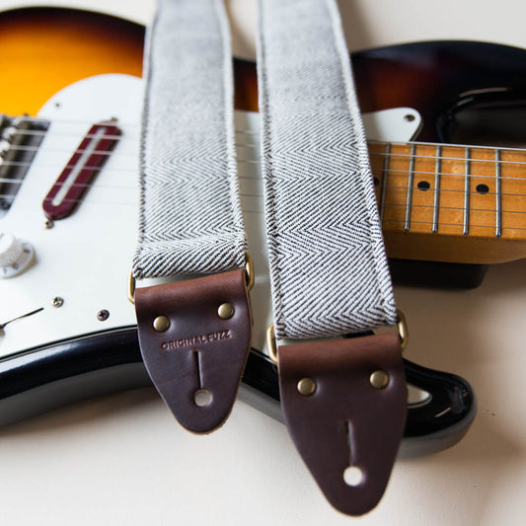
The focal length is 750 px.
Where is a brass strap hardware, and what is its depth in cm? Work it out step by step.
Location: (247, 273)
Edges: (127, 288), (253, 270)
Span in the image = √((253 - 127)² + (288 - 270)²) = 127 px
True span ≈ 5.9 cm
Distance = focal length × true span / span in the image = 750 × 5.9 / 127 = 34.8 cm
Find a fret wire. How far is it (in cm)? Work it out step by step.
Location: (498, 195)
Edges: (497, 150), (498, 237)
Span in the image = √((498 - 497)² + (237 - 150)²) = 87 px
True span ≈ 4.3 cm
Distance = focal length × true span / span in the image = 750 × 4.3 / 87 = 37.1 cm
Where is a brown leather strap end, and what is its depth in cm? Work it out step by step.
Location: (346, 414)
Edges: (338, 339), (358, 513)
Span in the image = √((358 - 338)² + (513 - 339)²) = 175 px
True span ≈ 7.3 cm
Distance = focal length × true span / span in the image = 750 × 7.3 / 175 = 31.3 cm
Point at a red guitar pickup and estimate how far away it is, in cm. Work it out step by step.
Location: (81, 170)
Edges: (48, 218), (114, 120)
Span in the image = √((114 - 48)² + (218 - 120)²) = 118 px
True span ≈ 6.6 cm
Distance = focal length × true span / span in the image = 750 × 6.6 / 118 = 41.9 cm
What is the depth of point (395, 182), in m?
0.383
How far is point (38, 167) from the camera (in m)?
0.422
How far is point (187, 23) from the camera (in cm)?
48.0
